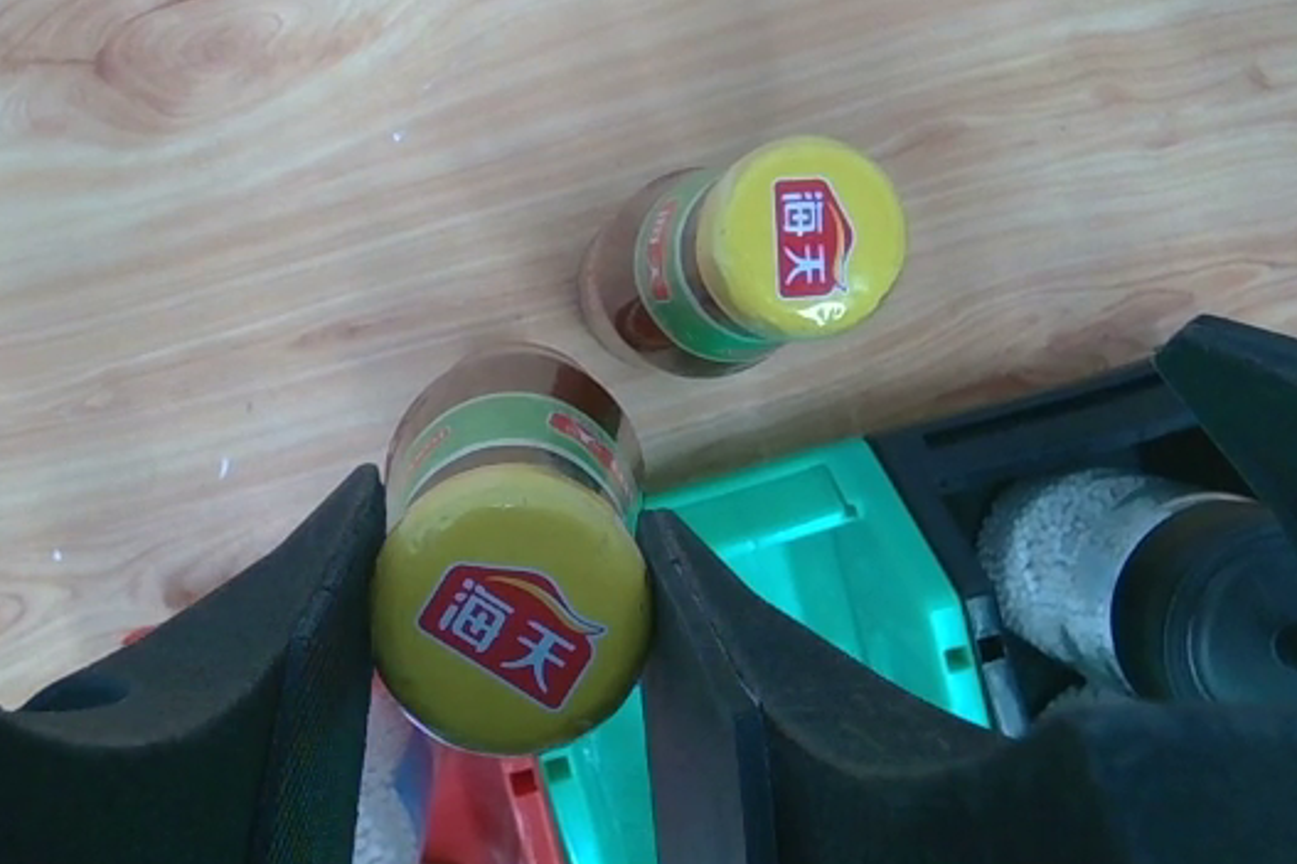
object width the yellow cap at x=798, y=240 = 0.033 m.
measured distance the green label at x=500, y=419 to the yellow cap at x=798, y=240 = 0.059 m.
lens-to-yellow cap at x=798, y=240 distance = 0.169 m.
